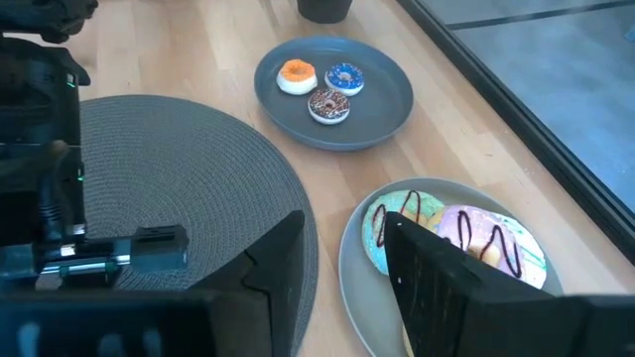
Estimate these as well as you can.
Relative to the grey plate at (382, 103), the orange donut at (299, 70) is, in the camera's directions, 10.4 centimeters left, 3.7 centimeters up and 1.4 centimeters back.
In camera directions, the sprinkled donut at (329, 105) must be moved to the grey plate at (382, 103) by 6.7 centimeters right, 1.0 centimeters up and 3.3 centimeters forward.
